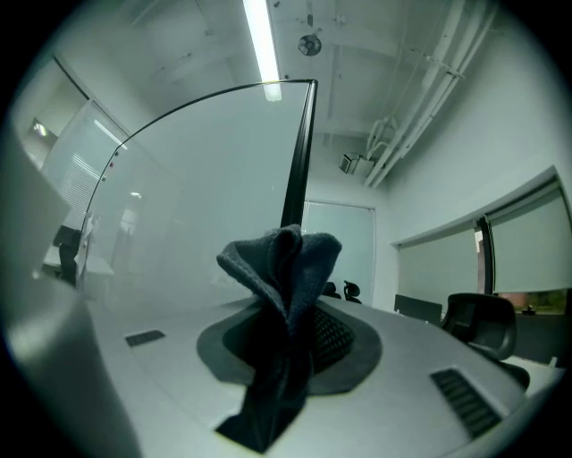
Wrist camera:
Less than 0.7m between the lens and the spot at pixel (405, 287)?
no
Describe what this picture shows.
A fisheye view of an office shows a bunched-up dark blue-grey cloth on a dark mat-like piece on a pale table, with a clear panel behind it, office chairs, and windows with blinds on the right.
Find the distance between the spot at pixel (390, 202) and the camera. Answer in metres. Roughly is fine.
about 2.1m
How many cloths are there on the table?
Just one.
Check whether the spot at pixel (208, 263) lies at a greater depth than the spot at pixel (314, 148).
no
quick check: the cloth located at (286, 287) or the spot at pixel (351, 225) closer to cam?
the cloth located at (286, 287)
